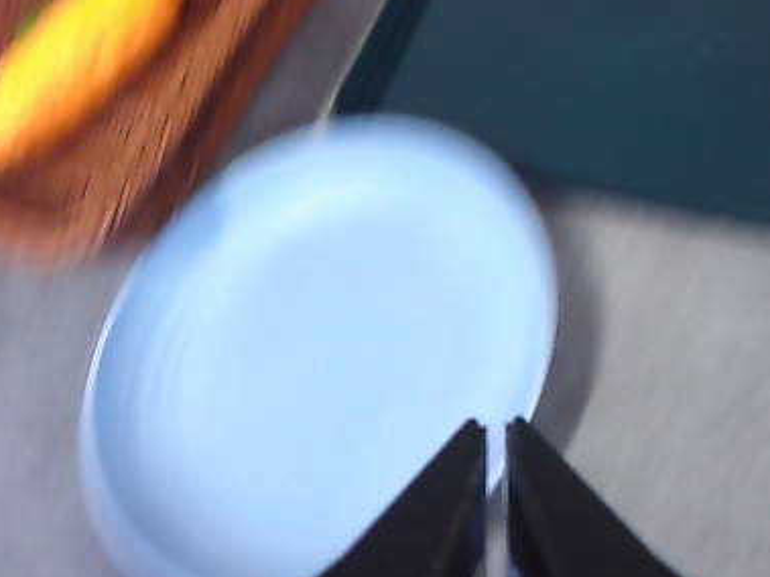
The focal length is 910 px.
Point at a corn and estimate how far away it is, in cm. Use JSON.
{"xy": [112, 19], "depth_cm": 47.1}
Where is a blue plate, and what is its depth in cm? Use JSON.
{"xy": [350, 299], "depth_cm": 38.5}
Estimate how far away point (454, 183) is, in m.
0.38
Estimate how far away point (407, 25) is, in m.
0.45
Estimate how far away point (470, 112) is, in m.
0.41
